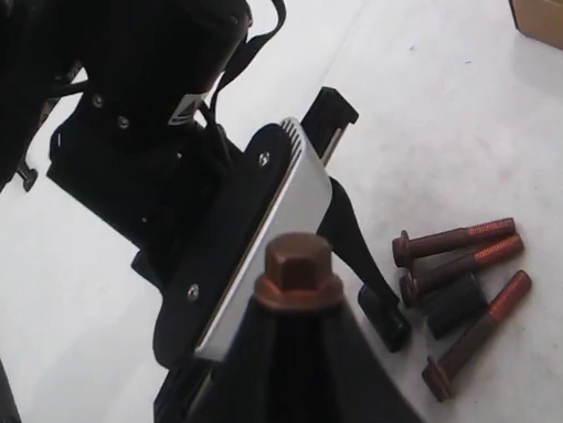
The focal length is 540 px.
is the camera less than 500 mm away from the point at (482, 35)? Yes.
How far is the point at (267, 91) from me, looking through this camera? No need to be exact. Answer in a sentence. I'd say 452 mm.
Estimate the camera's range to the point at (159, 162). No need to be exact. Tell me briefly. Depth: 206 mm.
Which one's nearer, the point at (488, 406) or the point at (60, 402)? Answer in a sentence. It looks like the point at (488, 406) is nearer.
